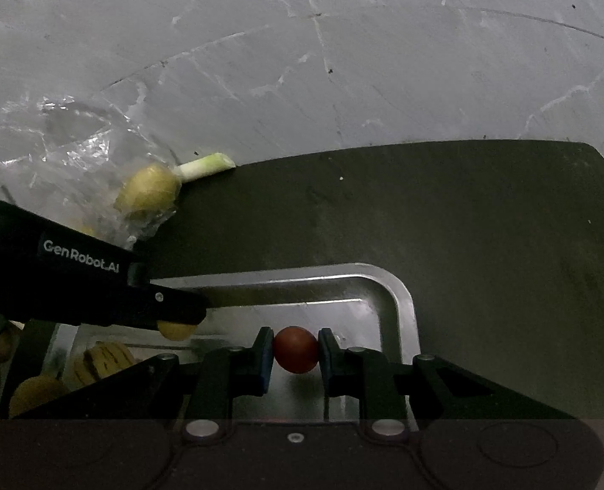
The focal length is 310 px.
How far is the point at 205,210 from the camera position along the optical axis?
295 millimetres

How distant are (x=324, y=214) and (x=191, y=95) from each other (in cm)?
17.5

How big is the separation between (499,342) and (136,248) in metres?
0.32

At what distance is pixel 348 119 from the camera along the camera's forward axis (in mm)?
291

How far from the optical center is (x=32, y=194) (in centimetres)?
23.2

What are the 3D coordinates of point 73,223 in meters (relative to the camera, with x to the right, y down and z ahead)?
(-0.219, -0.023, 0.245)

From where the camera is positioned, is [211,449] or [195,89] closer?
[211,449]

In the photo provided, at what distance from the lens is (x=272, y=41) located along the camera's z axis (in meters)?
0.23

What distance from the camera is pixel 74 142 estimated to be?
220 millimetres

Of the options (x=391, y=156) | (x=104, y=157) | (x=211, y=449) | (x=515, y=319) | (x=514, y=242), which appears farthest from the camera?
(x=391, y=156)

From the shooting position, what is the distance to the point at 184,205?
31.0 cm

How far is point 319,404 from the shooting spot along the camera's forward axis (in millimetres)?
165

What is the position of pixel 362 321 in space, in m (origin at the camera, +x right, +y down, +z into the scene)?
(0.038, 0.048, 0.192)

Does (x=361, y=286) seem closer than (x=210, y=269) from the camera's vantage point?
Yes

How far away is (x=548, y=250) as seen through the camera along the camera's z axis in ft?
0.63

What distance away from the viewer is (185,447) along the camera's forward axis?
0.04 meters

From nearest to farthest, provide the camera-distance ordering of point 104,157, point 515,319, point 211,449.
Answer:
point 211,449, point 515,319, point 104,157

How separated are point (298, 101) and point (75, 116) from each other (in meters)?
0.24

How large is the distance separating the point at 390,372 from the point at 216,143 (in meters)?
0.30

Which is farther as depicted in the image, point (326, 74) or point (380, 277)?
point (326, 74)

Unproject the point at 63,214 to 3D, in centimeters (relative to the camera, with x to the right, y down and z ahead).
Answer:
(-22.8, -3.3, 23.9)

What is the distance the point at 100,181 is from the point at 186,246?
10.5 cm

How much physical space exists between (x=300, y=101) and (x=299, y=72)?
3.0 cm
